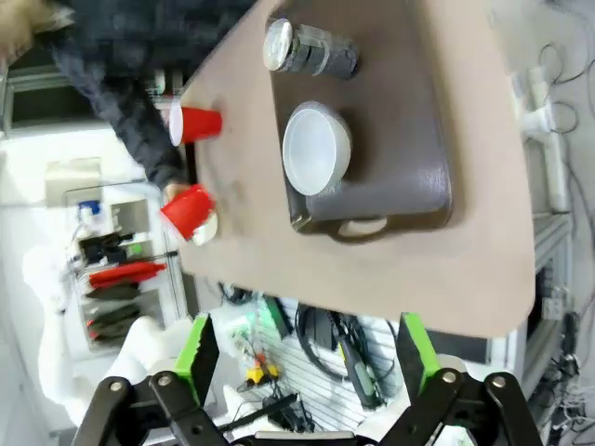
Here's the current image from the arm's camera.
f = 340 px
Of the spot at pixel [461, 164] and the spot at pixel [19, 266], the one in front from the camera's view is the spot at pixel [461, 164].
The distance from the camera to the spot at pixel [514, 174] comes out to 275 millimetres.
The distance from the camera to the spot at pixel [577, 142] is 823 millimetres.
Of the pair the spot at pixel [48, 252] and the spot at pixel [436, 102], the one farther out is the spot at pixel [48, 252].
The depth of the spot at pixel [104, 357] is 3724 millimetres.
